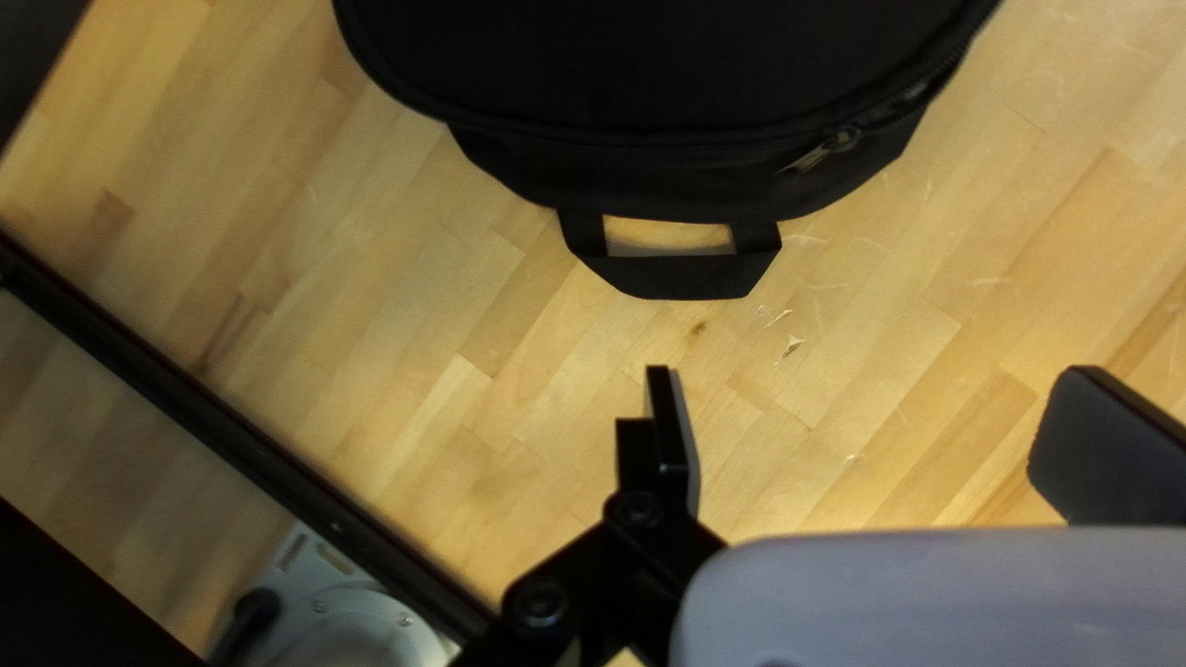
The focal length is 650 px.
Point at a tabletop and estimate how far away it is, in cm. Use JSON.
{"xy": [408, 309], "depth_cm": 39.8}
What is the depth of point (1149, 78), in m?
0.339
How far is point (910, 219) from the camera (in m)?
0.358
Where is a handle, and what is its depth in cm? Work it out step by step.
Pixel: (674, 280)
Edges: (571, 251), (769, 264)
Apparent size = √((769 - 571)² + (264 - 251)²) = 198 px
Physical size ≈ 11.2 cm
Distance = focal length × physical size / apparent size = 650 × 11.2 / 198 = 36.8 cm
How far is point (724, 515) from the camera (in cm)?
38.1
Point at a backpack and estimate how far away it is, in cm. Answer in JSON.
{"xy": [655, 75], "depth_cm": 25.2}
